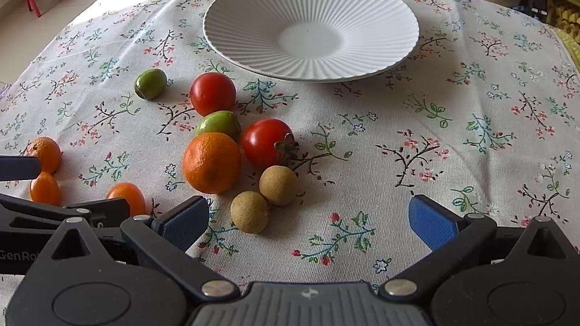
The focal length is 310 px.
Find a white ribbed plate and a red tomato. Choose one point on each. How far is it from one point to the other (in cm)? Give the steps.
White ribbed plate: at (295, 24), depth ≈ 32.6 cm
Red tomato: at (212, 90), depth ≈ 23.3 cm
Difference in the image plane ≈ 10.3 cm
Depth difference = 32.6 - 23.3 = 9.3 cm
Total distance = √(difference in the image plane² + depth difference²) = √(10.3² + 9.3²) = 13.9 cm
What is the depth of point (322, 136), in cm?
23.3
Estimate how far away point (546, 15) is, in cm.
89.7
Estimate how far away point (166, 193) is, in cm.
20.6
